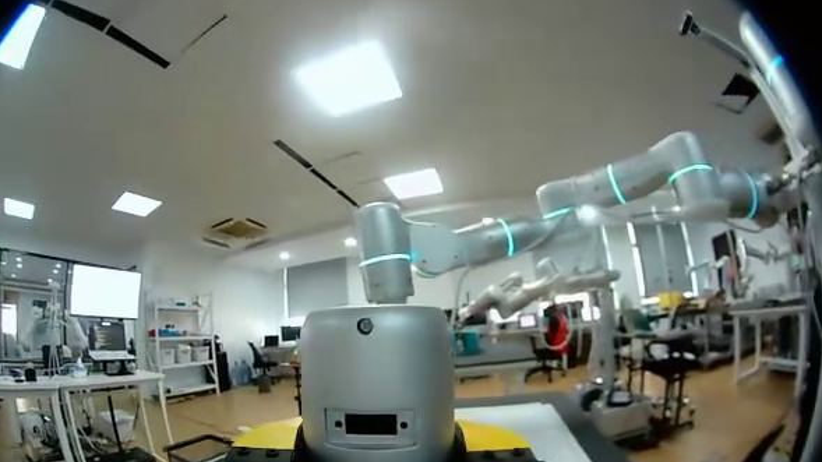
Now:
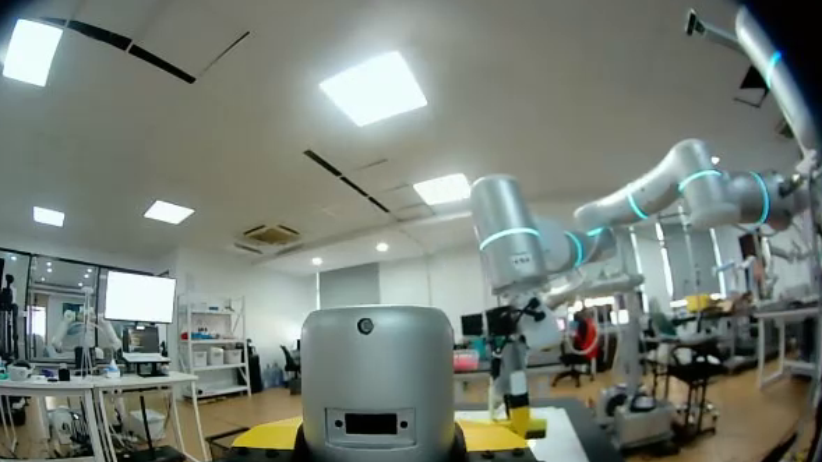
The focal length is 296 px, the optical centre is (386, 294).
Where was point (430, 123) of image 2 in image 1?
[403, 116]
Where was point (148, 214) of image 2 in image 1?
[116, 206]
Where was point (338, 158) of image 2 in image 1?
[309, 149]
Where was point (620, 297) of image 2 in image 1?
[594, 294]
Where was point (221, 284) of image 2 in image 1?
[188, 279]
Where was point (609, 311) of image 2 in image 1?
[580, 308]
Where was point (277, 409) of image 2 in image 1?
[247, 408]
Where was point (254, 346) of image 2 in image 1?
[222, 343]
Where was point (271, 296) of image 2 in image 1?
[238, 292]
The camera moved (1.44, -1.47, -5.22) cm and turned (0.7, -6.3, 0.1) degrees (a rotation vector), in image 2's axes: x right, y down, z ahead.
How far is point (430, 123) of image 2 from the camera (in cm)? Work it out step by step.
Same point in image 1: (403, 116)
Lens distortion: too large to triangulate
Depth by eye: about 217.7 cm
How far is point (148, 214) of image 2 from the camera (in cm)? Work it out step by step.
Same point in image 1: (116, 206)
Lens distortion: too large to triangulate
Depth by eye: about 278.6 cm
